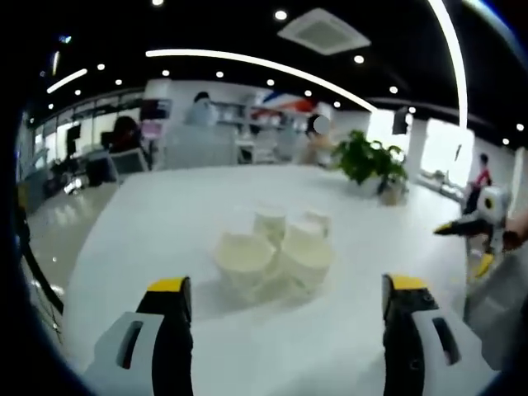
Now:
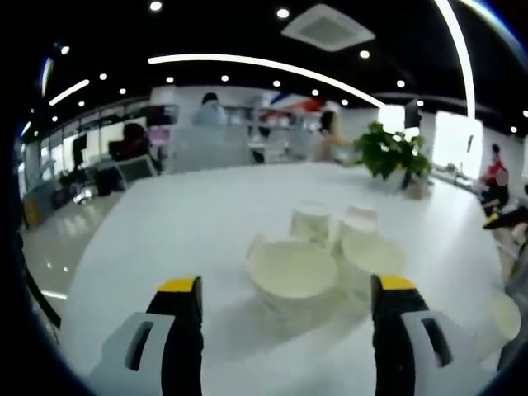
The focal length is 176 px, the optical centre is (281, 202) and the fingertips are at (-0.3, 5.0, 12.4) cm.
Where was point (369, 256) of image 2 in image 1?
[306, 254]
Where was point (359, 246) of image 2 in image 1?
[300, 245]
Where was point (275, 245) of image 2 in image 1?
[236, 237]
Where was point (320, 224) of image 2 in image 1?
[276, 224]
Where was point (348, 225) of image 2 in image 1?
[297, 227]
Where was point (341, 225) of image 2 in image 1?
[292, 227]
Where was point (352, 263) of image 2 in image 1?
[293, 258]
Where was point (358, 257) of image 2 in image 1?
[297, 254]
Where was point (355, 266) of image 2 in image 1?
[295, 260]
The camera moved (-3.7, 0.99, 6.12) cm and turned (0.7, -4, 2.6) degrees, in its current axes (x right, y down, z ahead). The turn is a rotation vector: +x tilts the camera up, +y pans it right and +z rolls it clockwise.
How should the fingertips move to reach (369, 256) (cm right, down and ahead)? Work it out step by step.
Same point in image 1: (306, 254)
Lens distortion: too large to triangulate
Depth by eye ≈ 15.8 cm
Right of the camera ≈ 8.9 cm
Down from the camera ≈ 5.5 cm
Offset = (right, down, depth) - fingertips = (8.9, 5.5, 15.8) - (-0.3, 5.0, 12.4) = (9.2, 0.5, 3.4) cm
Would the fingertips close on that exact spot? no
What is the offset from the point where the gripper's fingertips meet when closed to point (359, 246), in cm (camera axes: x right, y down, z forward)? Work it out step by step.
Same point in image 1: (300, 245)
Lens distortion: too large to triangulate
Depth by eye ≈ 17.4 cm
Right of the camera ≈ 8.4 cm
Down from the camera ≈ 4.7 cm
Offset = (right, down, depth) - fingertips = (8.4, 4.7, 17.4) - (-0.3, 5.0, 12.4) = (8.7, -0.3, 5.0) cm
Would the fingertips close on that exact spot? no
